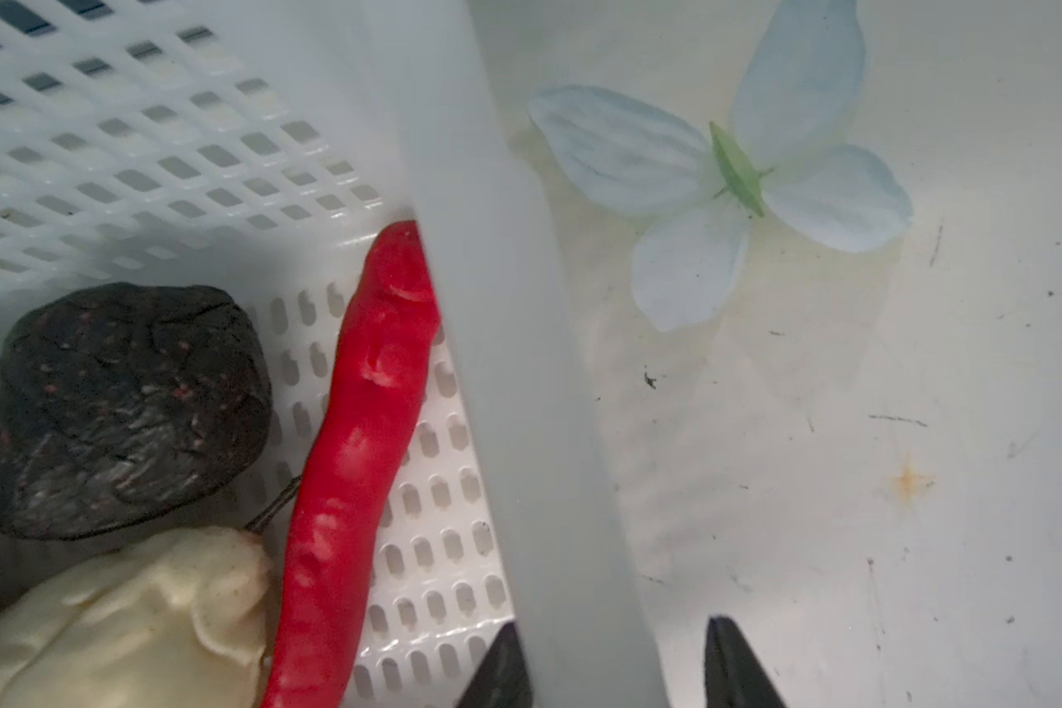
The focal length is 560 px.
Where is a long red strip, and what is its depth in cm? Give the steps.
Position in the image: (393, 317)
Endpoints: (295, 507), (376, 529)
Size in the image = √((376 − 295)² + (529 − 507)²) = 84 px
Actual size ≈ 2.2 cm
Depth = focal length × actual size / size in the image = 560 × 2.2 / 84 = 14.7 cm
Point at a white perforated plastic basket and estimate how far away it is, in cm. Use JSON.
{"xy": [142, 70], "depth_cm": 10.8}
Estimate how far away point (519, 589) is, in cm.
7.7
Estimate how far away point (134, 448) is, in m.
0.135
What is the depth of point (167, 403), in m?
0.137
